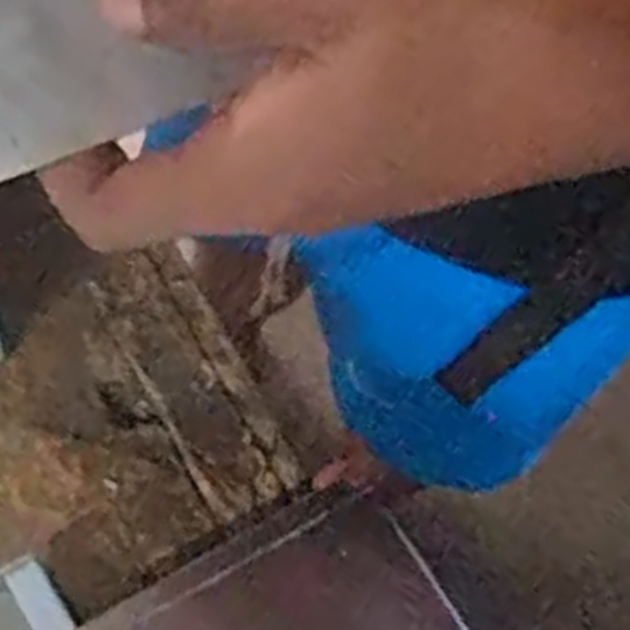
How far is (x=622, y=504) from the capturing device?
61.07 inches

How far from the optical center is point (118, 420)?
51.0 cm

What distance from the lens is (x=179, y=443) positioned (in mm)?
509

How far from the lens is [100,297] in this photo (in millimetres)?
525

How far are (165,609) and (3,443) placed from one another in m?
0.119

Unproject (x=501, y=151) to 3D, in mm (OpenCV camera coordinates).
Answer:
(38, -33, 234)

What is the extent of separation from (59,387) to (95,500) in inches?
2.28

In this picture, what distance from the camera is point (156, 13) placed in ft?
0.817

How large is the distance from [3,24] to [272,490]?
0.943 ft

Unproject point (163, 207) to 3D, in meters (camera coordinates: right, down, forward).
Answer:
(-0.033, -0.023, 0.237)

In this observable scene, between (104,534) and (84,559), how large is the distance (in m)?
0.015

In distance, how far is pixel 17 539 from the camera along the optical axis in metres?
0.482

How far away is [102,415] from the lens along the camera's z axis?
510 millimetres

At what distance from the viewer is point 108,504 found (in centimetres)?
49.4

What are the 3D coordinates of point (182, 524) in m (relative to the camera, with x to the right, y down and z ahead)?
(-0.061, 0.096, 0.493)

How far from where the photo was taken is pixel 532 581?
4.835 ft

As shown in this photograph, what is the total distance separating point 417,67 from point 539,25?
0.024 metres
